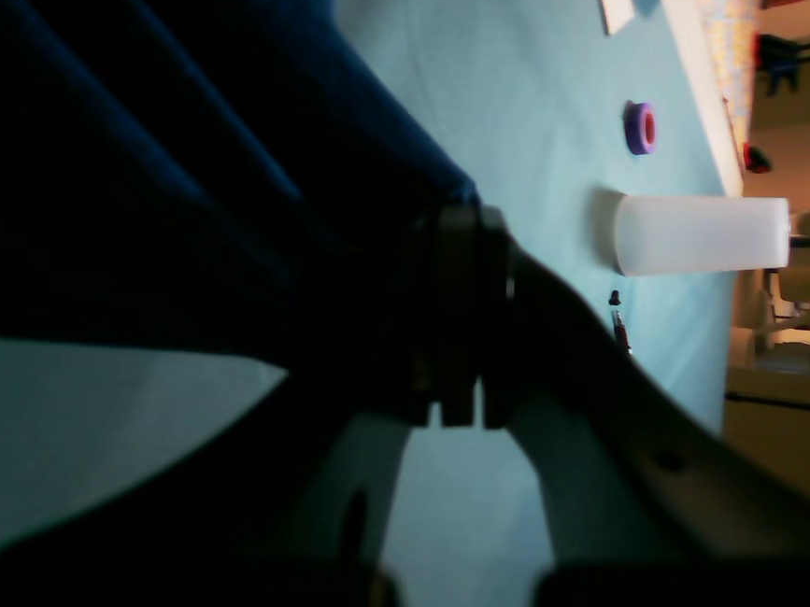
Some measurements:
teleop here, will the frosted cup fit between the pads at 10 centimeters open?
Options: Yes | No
Yes
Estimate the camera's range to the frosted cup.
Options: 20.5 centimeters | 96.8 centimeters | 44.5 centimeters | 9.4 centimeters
44.5 centimeters
